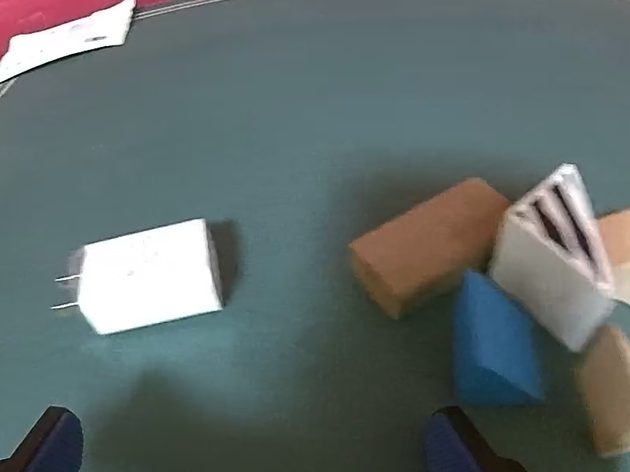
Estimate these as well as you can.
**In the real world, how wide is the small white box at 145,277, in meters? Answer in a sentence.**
The width of the small white box at 145,277 is 0.031 meters.

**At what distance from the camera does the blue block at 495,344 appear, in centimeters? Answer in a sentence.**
From where the picture was taken, the blue block at 495,344 is about 11.1 centimeters away.

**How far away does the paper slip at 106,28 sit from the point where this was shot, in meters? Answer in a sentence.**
The camera sees the paper slip at 106,28 at a depth of 0.376 meters.

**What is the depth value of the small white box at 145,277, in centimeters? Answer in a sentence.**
Relative to the camera, the small white box at 145,277 sits at a depth of 14.7 centimeters.

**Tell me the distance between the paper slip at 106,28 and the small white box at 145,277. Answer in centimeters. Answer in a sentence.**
The estimated distance from the small white box at 145,277 to the paper slip at 106,28 is 34.1 centimeters.

